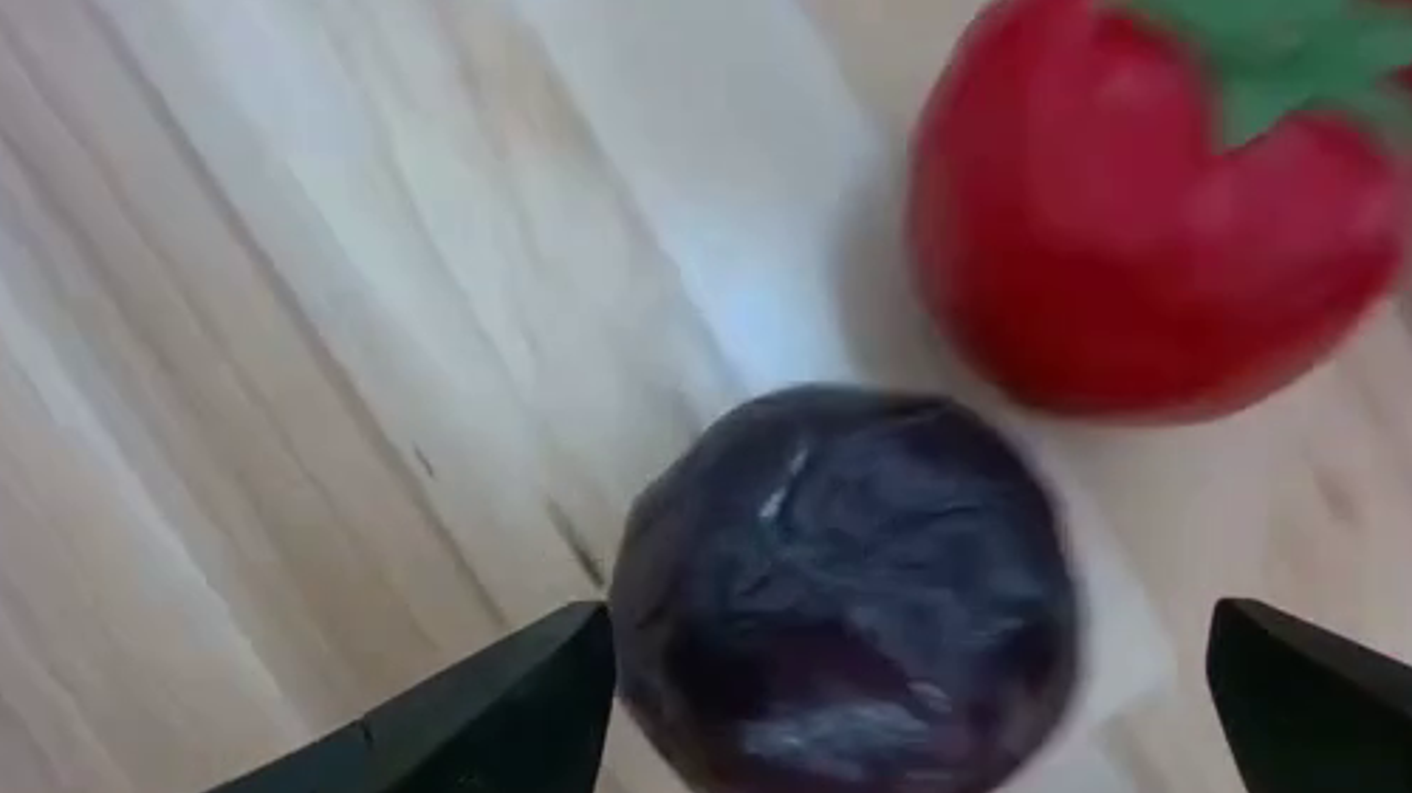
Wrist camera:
is a 3 cm opening between the fingers wide enough for the dark purple round cabbage?
(1) Yes
(2) No
Answer: (2)
With the dark purple round cabbage as the reference, is the red tomato at pixel 1150,266 to its left or right in the image?
(1) right
(2) left
Answer: (1)
The red tomato at pixel 1150,266 remains still. In the picture, must the dark purple round cabbage travel down or up to get to it?
(1) down
(2) up
Answer: (2)
